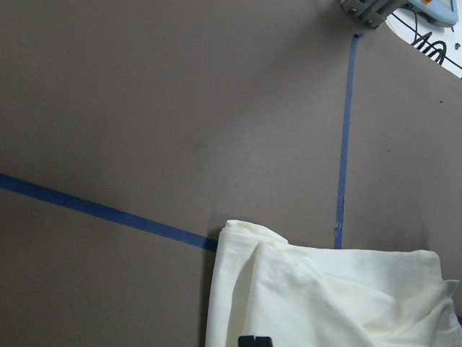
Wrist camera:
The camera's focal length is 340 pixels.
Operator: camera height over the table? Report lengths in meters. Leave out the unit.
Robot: 0.277
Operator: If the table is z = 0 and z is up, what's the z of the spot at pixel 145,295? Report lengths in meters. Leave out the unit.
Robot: 0.000
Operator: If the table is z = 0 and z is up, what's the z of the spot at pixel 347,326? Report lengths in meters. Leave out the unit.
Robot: 0.016
